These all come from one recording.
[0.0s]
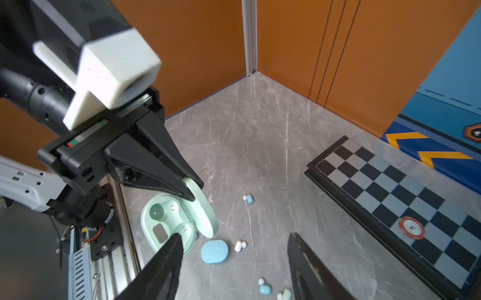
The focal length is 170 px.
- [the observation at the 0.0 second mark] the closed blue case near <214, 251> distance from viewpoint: 36 centimetres
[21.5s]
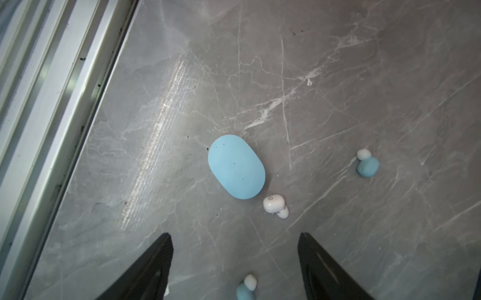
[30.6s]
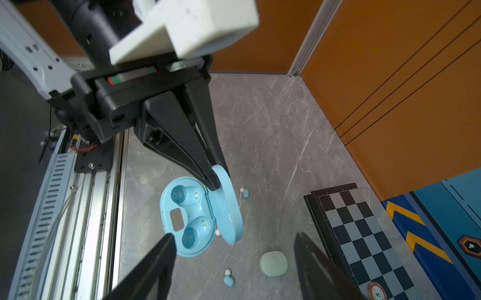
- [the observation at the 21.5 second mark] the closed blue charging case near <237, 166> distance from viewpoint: 15 centimetres
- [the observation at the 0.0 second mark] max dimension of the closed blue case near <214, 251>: 6 centimetres
